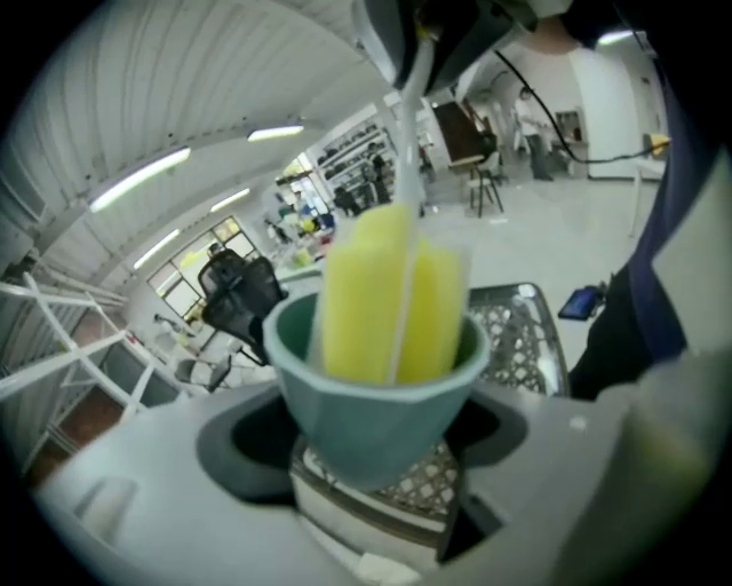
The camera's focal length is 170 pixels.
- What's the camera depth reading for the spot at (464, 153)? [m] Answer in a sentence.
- Looking through the camera, the spot at (464, 153) is about 2.32 metres away.
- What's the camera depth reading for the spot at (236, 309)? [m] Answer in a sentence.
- Looking through the camera, the spot at (236, 309) is about 0.84 metres away.
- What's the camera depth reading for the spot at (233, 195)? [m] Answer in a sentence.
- Looking through the camera, the spot at (233, 195) is about 3.40 metres away.
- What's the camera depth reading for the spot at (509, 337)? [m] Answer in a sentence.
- Looking through the camera, the spot at (509, 337) is about 0.34 metres away.
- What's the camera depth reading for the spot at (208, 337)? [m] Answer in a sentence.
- Looking through the camera, the spot at (208, 337) is about 3.91 metres away.
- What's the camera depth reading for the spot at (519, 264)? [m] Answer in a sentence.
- Looking through the camera, the spot at (519, 264) is about 1.22 metres away.
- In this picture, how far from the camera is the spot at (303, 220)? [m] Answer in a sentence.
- The camera is separated from the spot at (303, 220) by 1.15 metres.
